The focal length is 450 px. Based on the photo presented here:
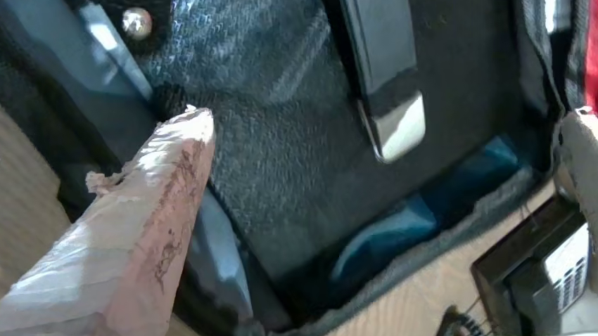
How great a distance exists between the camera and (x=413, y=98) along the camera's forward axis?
196 mm

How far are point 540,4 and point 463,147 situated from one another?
3.14 inches

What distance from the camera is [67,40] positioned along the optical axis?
0.455 feet

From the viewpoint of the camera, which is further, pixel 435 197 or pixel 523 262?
pixel 523 262

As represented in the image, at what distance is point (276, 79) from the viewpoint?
0.592 feet

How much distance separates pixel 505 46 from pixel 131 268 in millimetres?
207

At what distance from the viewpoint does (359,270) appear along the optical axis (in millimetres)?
224

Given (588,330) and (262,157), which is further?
(588,330)

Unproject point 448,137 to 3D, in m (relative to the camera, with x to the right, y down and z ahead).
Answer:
(0.078, -0.016, 0.230)

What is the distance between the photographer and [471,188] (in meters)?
0.236

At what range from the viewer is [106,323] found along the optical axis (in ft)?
0.234

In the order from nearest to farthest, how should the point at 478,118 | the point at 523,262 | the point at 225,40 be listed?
1. the point at 225,40
2. the point at 478,118
3. the point at 523,262

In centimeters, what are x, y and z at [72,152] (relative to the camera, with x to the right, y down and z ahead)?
(-6.7, -0.5, 14.5)

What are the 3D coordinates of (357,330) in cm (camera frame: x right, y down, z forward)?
(6.7, 18.0, 50.7)

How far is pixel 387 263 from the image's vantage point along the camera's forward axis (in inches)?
8.77

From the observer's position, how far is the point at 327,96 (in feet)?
0.631

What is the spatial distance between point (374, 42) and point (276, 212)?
0.281 feet

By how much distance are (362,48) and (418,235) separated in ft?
0.342

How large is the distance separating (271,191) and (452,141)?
100mm

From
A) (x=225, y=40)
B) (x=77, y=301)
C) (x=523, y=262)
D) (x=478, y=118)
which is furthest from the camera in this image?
(x=523, y=262)

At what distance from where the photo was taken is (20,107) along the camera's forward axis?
13.5 centimetres

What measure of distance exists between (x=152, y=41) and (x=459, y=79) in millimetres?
141

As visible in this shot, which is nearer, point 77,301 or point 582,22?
point 77,301
